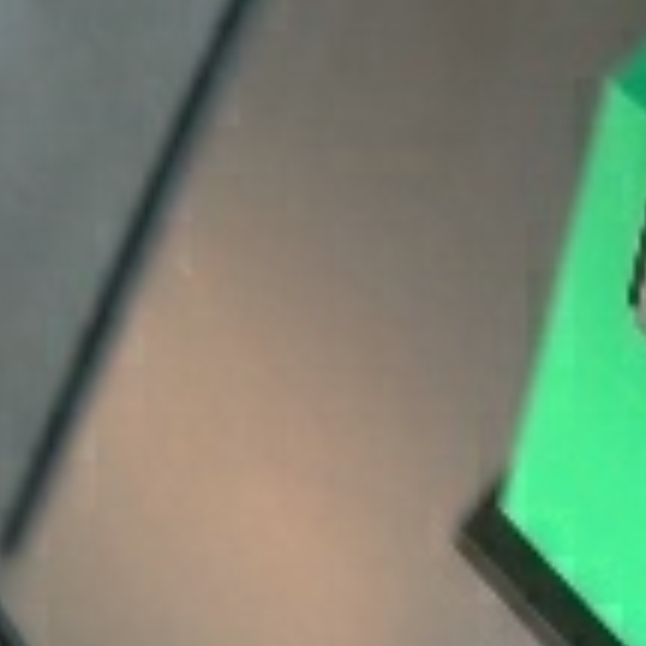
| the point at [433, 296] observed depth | 27.6 centimeters |
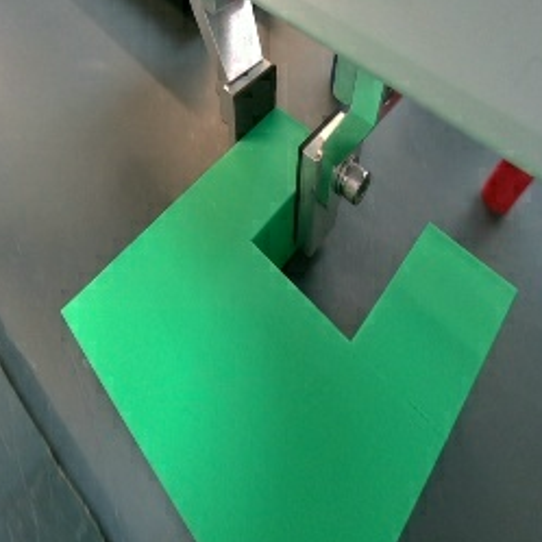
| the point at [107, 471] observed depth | 11.5 centimeters |
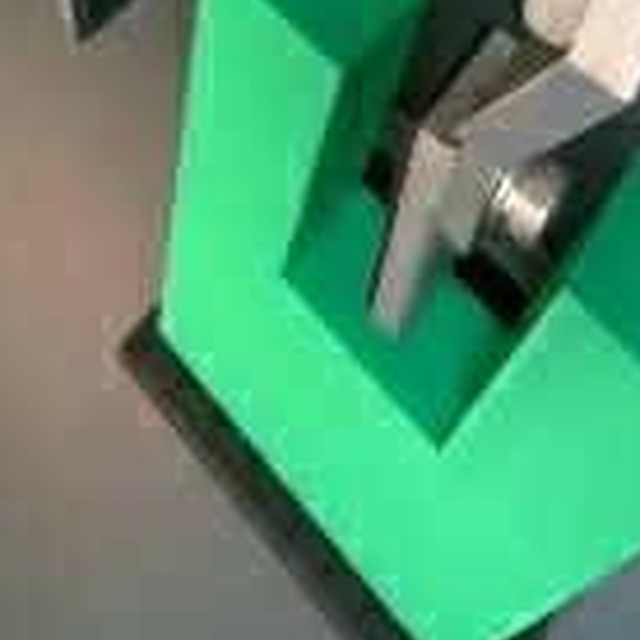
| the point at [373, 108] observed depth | 14.3 centimeters |
